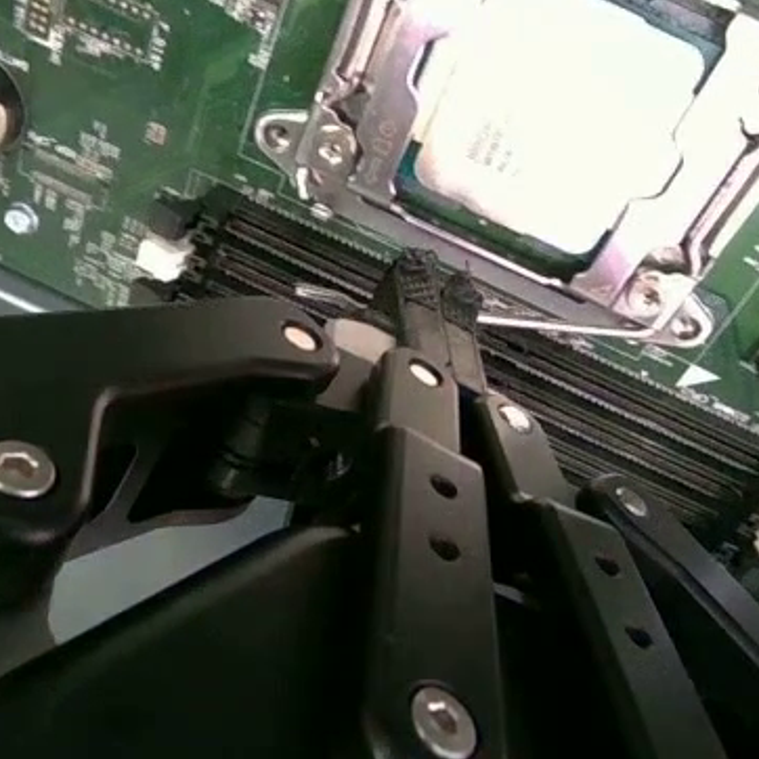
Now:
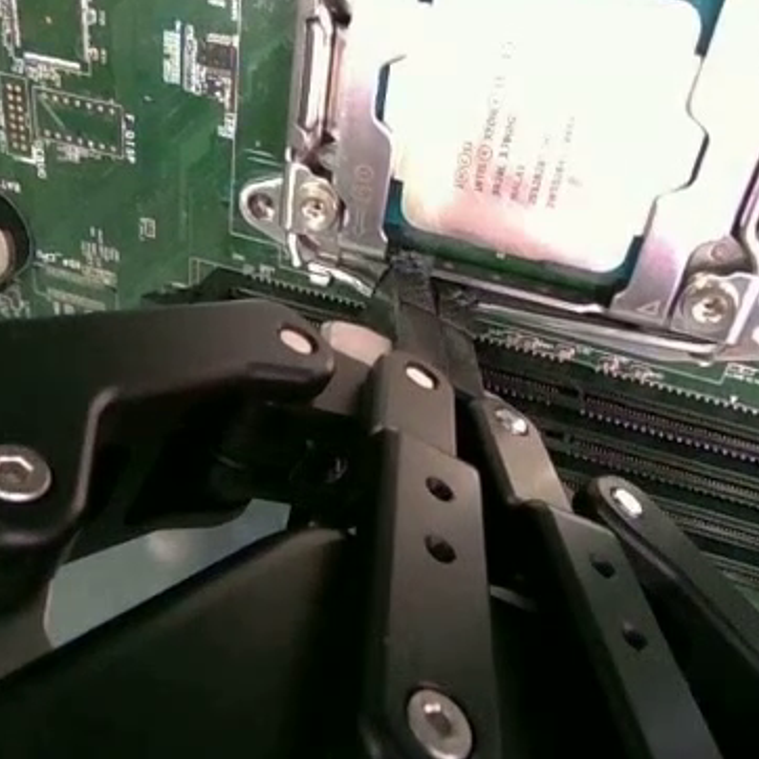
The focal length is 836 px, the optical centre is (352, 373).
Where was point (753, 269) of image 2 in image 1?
[689, 273]
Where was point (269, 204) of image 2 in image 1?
[283, 136]
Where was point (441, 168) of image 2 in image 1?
[458, 139]
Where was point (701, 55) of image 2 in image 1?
[695, 94]
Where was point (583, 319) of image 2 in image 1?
[543, 290]
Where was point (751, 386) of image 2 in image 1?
[661, 366]
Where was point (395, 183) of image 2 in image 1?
[414, 143]
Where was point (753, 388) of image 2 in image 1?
[662, 367]
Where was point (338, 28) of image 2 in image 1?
out of view
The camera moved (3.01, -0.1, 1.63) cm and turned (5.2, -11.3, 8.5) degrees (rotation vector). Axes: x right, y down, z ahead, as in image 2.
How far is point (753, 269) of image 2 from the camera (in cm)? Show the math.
Same point in image 1: (689, 273)
Lens distortion: small
Corrected for the turn = (689, 273) rotated by (-5.2, 11.3, -8.5) degrees = (879, 277)
Parallax in x = 879 − 753 = 126 px
Pixels from centre = 879 − 352 = 527 px
Depth = (focal length × move right − pixels from centre × move ahead) ÷ parallax = (836 × 3.01 − 527 × 1.63) ÷ 126 = (2516.36 − 859.01) ÷ 126 = 1657.35 ÷ 126 = 13.2 cm
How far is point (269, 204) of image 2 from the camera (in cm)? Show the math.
Same point in image 1: (283, 136)
Lens distortion: small
Corrected for the turn = (283, 136) rotated by (-5.2, 11.3, -8.5) degrees = (420, 217)
Parallax in x = 420 − 269 = 151 px
Pixels from centre = 420 − 352 = 68 px
Depth = (focal length × move right − pixels from centre × move ahead) ÷ parallax = (836 × 3.01 − 68 × 1.63) ÷ 151 = (2516.36 − 110.84) ÷ 151 = 2405.52 ÷ 151 = 15.9 cm
